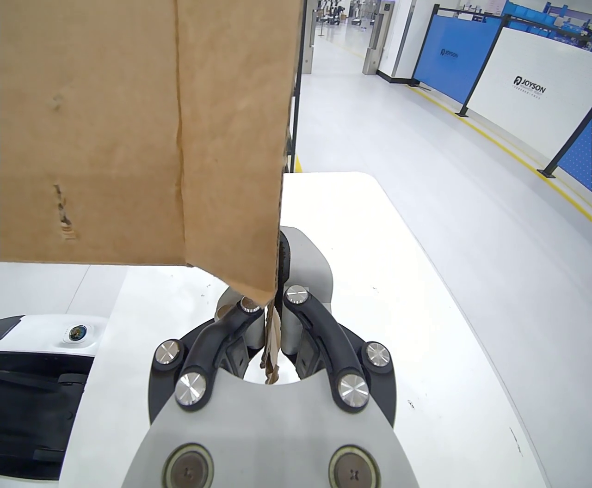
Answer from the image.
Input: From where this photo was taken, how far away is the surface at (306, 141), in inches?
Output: 86.3
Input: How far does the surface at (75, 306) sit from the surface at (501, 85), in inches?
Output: 164.9
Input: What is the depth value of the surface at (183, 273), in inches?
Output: 16.7
